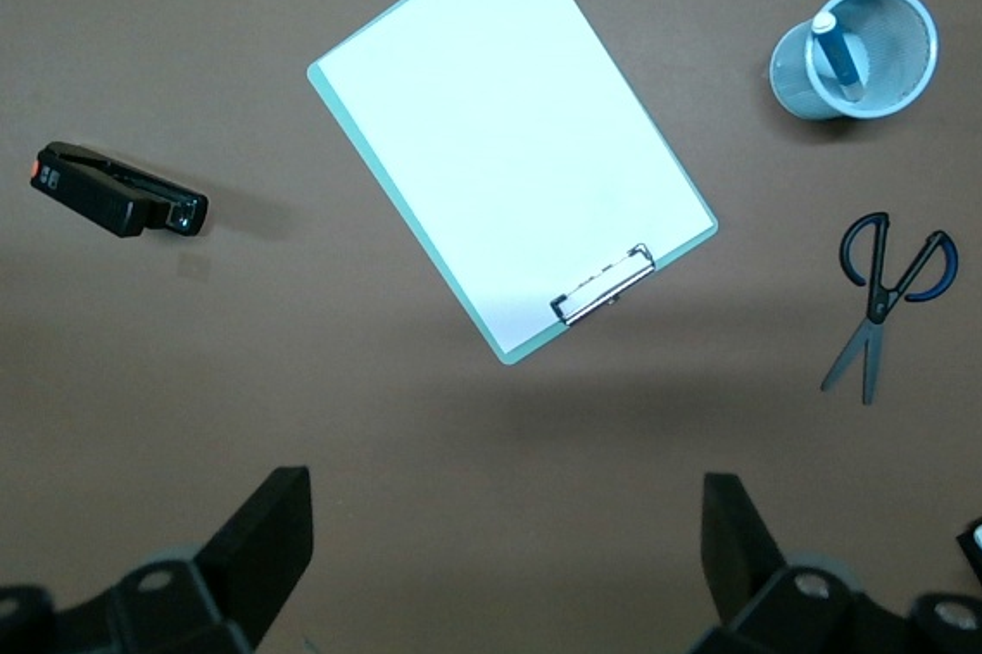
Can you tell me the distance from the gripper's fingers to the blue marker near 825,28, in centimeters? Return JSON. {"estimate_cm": 39}
